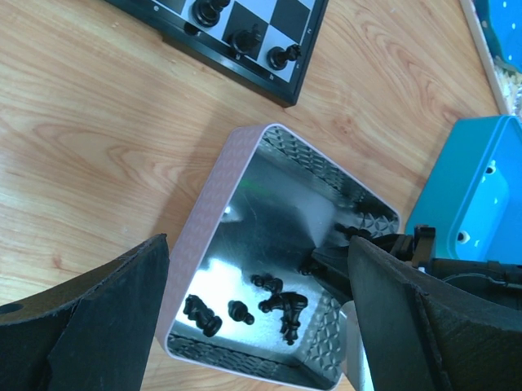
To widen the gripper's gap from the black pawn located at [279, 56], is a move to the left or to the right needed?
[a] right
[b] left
[b]
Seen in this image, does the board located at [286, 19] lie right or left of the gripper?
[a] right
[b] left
[a]
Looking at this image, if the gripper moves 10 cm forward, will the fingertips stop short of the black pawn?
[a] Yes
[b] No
[a]
